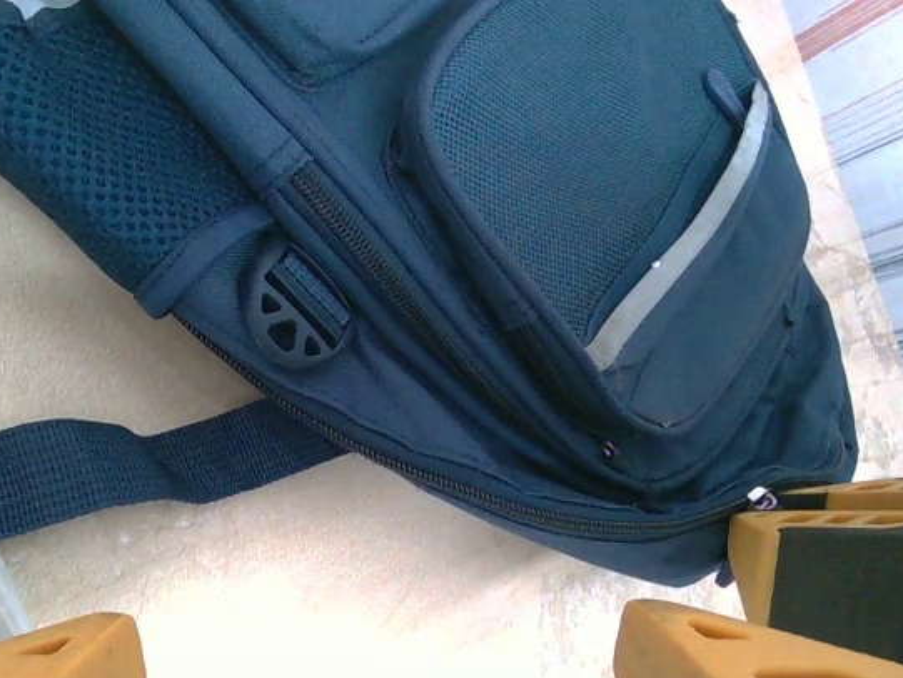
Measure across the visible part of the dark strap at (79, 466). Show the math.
Actual span ≈ 2.3 cm
Endpoints: (71, 422), (89, 512)
Span in pixels = √((89 - 71)² + (512 - 422)²) = 92 px
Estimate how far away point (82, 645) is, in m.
0.08
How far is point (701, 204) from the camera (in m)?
0.26
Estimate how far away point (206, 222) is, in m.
0.16
